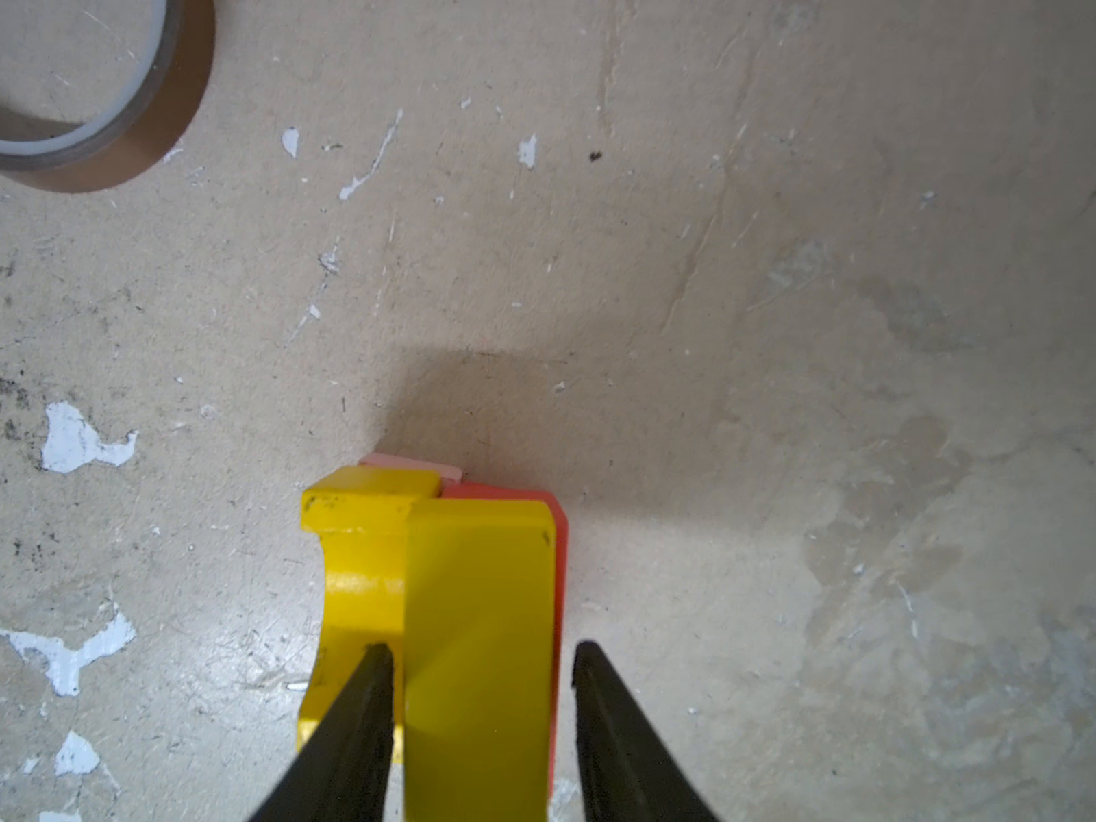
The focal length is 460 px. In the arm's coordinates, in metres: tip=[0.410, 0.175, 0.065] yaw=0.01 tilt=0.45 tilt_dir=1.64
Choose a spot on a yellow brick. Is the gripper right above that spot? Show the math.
Yellow brick: pixel (479, 583)
Going straight down, the gripper lands at: (475, 673)
Error right in the picture ≈ 0.001 m
Error up in the picture ≈ 0.021 m
Picture right, in the arm's axes = (cos(yaw), sin(yaw)) = (cos(0.01), sin(0.01)) = (1.000, 0.010)
Picture up, in the arm's axes = (-sin(yaw), cos(yaw)) = (-0.010, 1.000)
Move = error right × picture right + error up × picture up = 0.001 × (1.000, 0.010) + 0.021 × (-0.010, 1.000) = (0.001, 0.021) m
New position = tip + move = (0.410, 0.175) + (0.001, 0.021) = (0.411, 0.196) m
Length of the move = √(0.001² + 0.021²) = 0.021 m
Lined up (within 0.02 m)? 0.021 ≥ 0.02, so no
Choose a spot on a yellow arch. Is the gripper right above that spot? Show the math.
Yellow arch: pixel (355, 562)
Going straight down, the gripper lands at: (475, 673)
Error right in the picture ≈ -0.030 m
Error up in the picture ≈ 0.015 m
Picture right, in the arm's axes = (cos(yaw), sin(yaw)) = (cos(0.01), sin(0.01)) = (1.000, 0.010)
Picture up, in the arm's axes = (-sin(yaw), cos(yaw)) = (-0.010, 1.000)
Move = error right × picture right + error up × picture up = -0.030 × (1.000, 0.010) + 0.015 × (-0.010, 1.000) = (-0.030, 0.015) m
New position = tip + move = (0.410, 0.175) + (-0.030, 0.015) = (0.380, 0.190) m
Length of the move = √((-0.030)² + 0.015²) = 0.034 m
Lined up (within 0.02 m)? 0.034 ≥ 0.02, so no
